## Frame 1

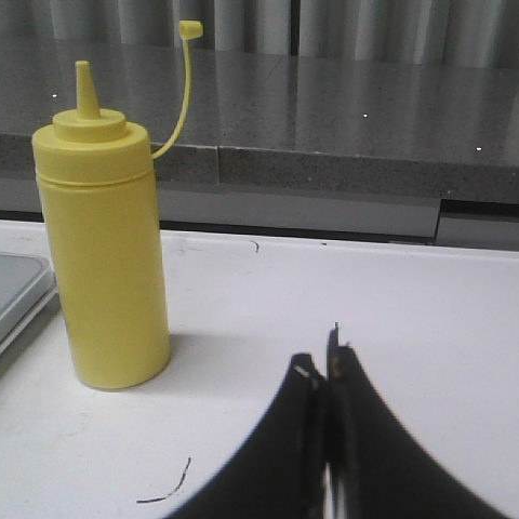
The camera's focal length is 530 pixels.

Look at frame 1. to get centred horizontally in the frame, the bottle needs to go right.
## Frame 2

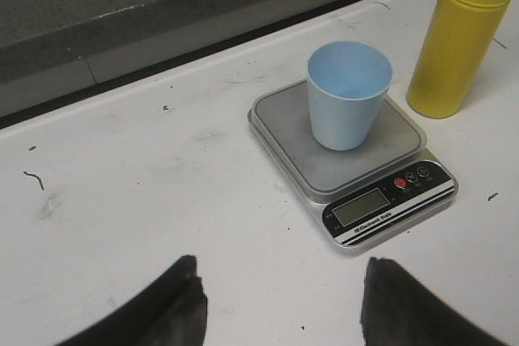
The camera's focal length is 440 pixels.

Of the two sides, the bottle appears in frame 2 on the right.
